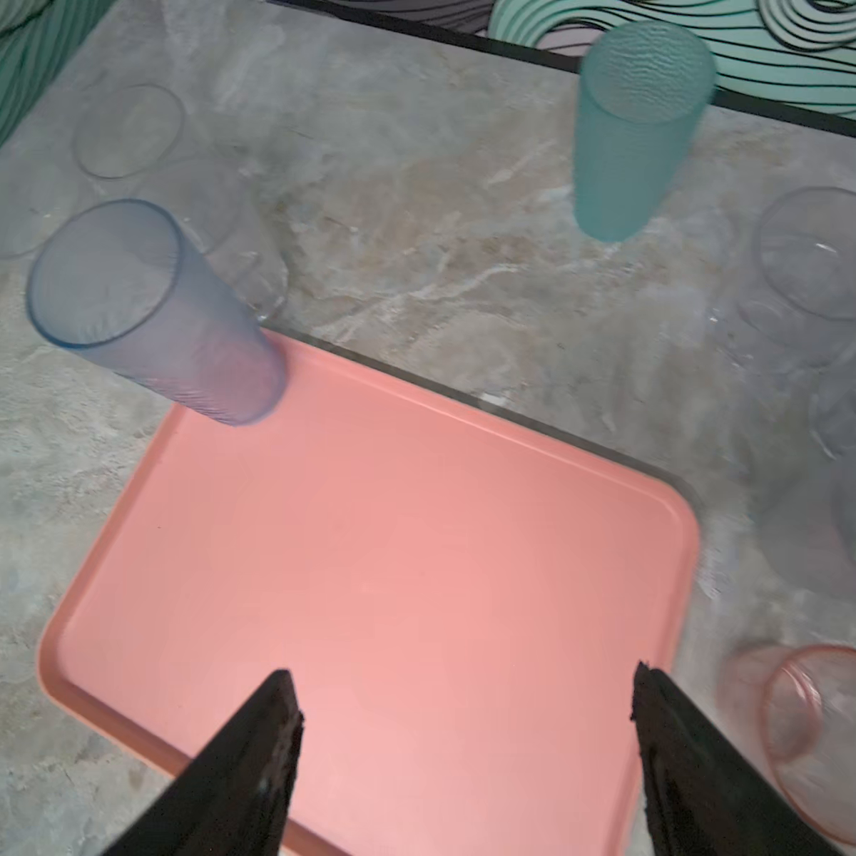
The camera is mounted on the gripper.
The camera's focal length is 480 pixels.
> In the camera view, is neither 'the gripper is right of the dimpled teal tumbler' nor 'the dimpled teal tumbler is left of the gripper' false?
no
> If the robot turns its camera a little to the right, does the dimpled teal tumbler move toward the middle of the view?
yes
